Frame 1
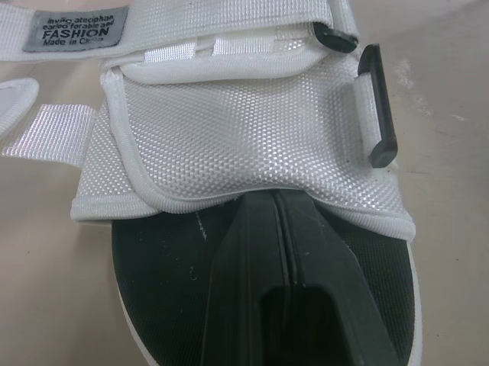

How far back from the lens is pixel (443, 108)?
13.9 cm

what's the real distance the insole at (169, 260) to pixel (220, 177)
3.1 cm

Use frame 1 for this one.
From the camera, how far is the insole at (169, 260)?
9.3 cm

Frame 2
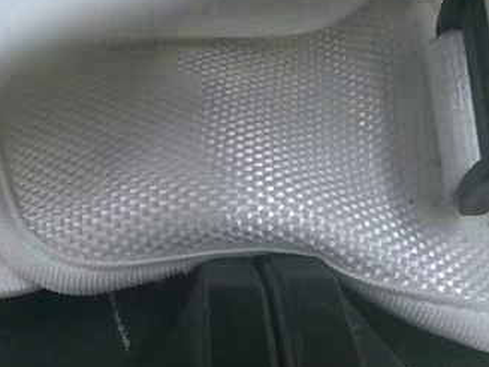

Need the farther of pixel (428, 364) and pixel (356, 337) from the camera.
pixel (428, 364)

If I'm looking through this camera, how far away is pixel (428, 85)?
9.9 cm

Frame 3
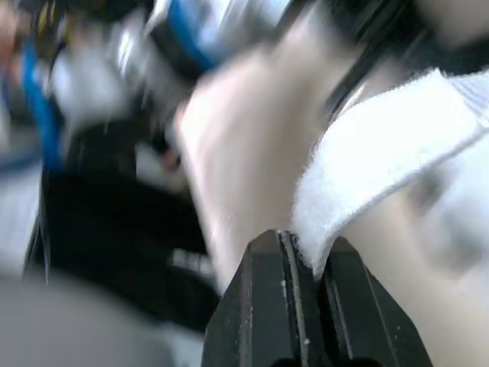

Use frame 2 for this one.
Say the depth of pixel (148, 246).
8.4 cm

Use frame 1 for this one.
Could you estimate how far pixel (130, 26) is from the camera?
12.1 cm

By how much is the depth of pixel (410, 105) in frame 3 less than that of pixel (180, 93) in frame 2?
2.9 cm

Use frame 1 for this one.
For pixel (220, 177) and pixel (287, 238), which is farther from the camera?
pixel (220, 177)

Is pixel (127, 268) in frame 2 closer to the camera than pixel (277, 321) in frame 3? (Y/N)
N

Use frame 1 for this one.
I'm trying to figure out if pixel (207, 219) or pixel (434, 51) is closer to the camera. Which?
pixel (207, 219)

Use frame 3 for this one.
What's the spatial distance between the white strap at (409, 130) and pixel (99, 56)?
23.5 cm

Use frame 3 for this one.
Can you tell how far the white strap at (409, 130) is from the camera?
6.5 cm

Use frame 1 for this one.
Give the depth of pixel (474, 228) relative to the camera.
9.9 cm

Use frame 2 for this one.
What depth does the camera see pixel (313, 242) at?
8.4 cm

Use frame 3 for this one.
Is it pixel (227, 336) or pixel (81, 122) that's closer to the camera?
pixel (227, 336)

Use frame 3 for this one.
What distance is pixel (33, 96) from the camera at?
23.7 cm

